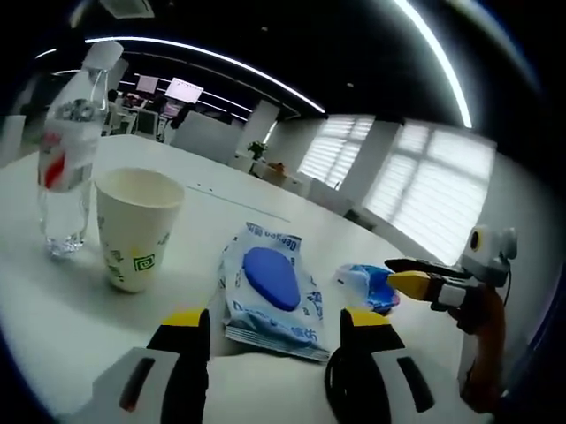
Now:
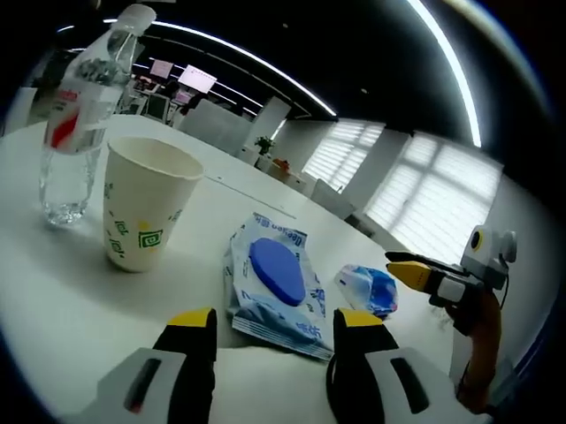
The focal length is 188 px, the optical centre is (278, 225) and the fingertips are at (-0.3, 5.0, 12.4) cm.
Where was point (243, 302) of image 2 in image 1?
[235, 314]
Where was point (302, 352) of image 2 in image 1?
[297, 355]
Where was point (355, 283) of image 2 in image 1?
[353, 281]
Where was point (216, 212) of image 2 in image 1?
[209, 225]
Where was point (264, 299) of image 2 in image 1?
[257, 307]
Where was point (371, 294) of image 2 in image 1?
[370, 290]
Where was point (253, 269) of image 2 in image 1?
[246, 279]
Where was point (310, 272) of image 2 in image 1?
[306, 276]
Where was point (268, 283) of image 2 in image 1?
[262, 291]
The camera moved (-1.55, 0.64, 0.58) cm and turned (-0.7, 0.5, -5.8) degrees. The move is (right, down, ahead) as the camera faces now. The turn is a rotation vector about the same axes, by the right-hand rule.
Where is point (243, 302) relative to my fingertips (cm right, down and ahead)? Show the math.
Match in image 1: (235, 314)
Lens distortion: too large to triangulate
Depth by eye ~ 11.6 cm
Right of the camera ~ -2.3 cm
Down from the camera ~ 5.2 cm
Offset = (right, down, depth) - fingertips = (-2.3, 5.2, 11.6) - (-0.3, 5.0, 12.4) = (-2.0, 0.2, -0.8) cm
If I closed now, would that point be between the fingertips? maybe
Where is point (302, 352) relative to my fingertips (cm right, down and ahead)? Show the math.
Match in image 1: (297, 355)
Lens distortion: too large to triangulate
Depth by eye ~ 13.3 cm
Right of the camera ~ 2.0 cm
Down from the camera ~ 10.9 cm
Offset = (right, down, depth) - fingertips = (2.0, 10.9, 13.3) - (-0.3, 5.0, 12.4) = (2.3, 5.9, 0.9) cm
If I closed now, would that point be between the fingertips? no
